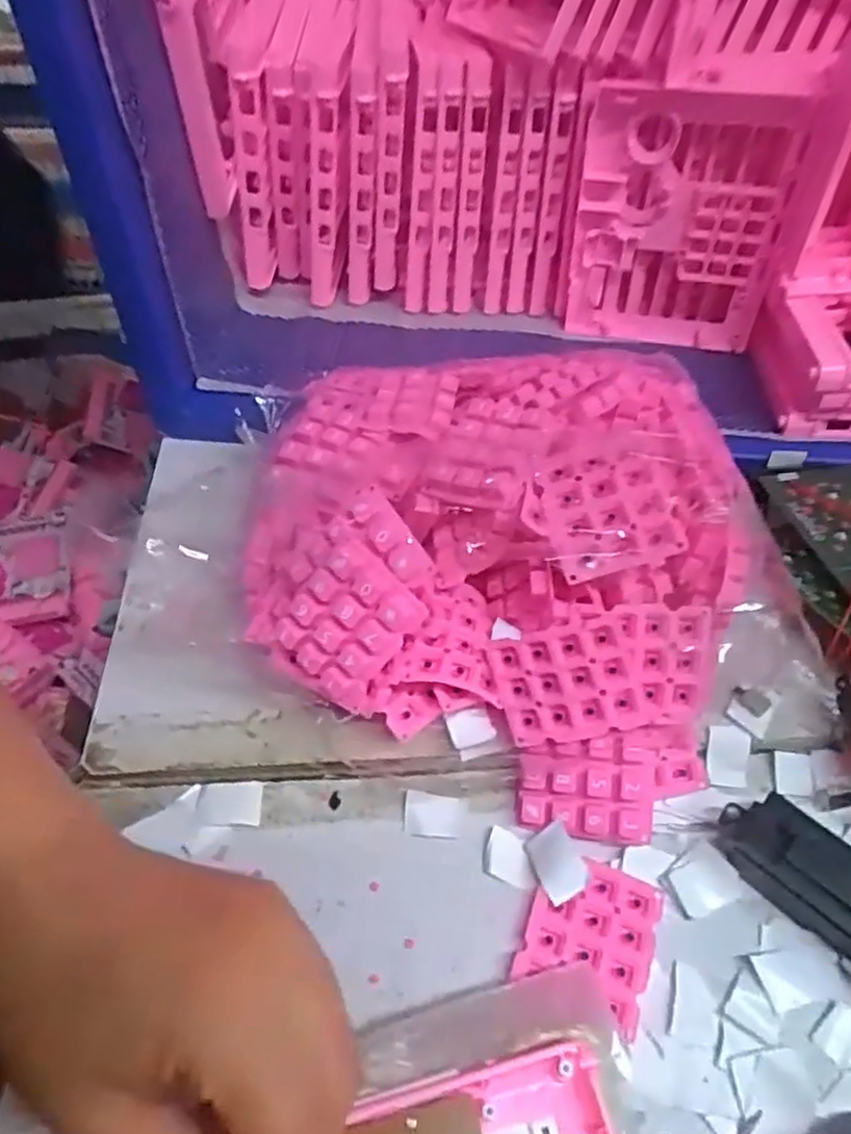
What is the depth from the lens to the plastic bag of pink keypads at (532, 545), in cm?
35.1
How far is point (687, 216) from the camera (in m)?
0.461
